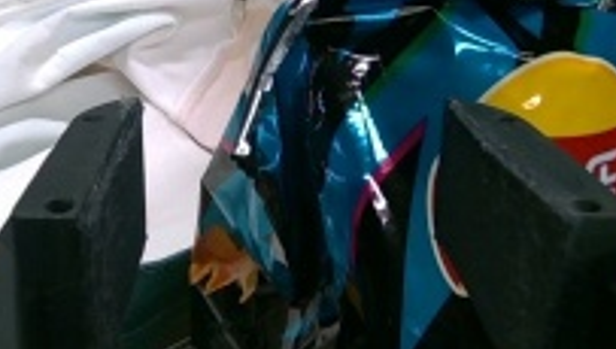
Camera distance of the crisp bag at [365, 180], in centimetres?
12 cm

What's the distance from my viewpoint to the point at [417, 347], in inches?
5 in

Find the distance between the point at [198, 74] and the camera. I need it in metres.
0.37 m

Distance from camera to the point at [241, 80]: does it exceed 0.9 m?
no

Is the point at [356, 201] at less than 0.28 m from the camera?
yes

